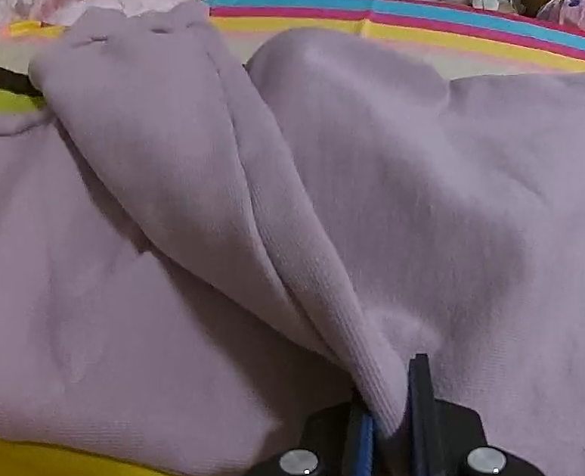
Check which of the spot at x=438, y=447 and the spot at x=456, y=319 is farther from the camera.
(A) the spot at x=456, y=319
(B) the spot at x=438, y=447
A
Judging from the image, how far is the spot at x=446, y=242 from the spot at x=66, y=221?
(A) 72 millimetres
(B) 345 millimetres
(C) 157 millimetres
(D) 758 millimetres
C
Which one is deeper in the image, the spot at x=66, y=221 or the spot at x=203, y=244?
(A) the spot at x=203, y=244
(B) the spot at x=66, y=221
B
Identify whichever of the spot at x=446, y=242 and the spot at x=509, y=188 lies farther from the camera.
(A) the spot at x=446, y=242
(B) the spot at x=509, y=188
B
